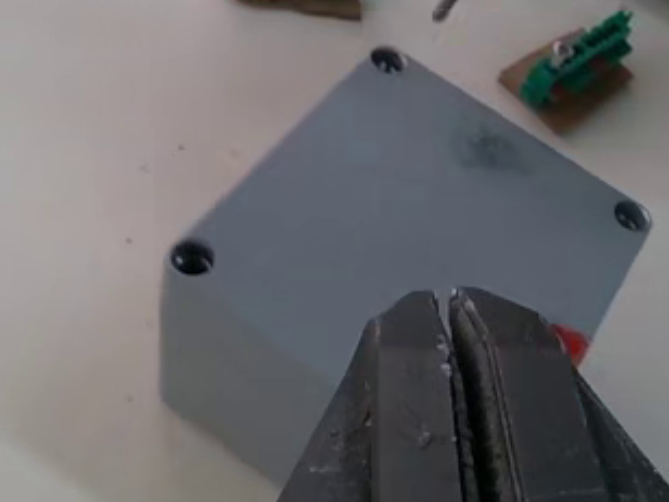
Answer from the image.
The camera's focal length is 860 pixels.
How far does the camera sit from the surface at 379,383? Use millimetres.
roughly 71 millimetres
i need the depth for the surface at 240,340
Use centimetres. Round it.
roughly 15 centimetres
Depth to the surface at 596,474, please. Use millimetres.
roughly 65 millimetres
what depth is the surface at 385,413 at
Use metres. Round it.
roughly 0.07 metres
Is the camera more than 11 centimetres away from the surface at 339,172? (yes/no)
yes
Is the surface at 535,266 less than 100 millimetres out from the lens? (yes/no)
no
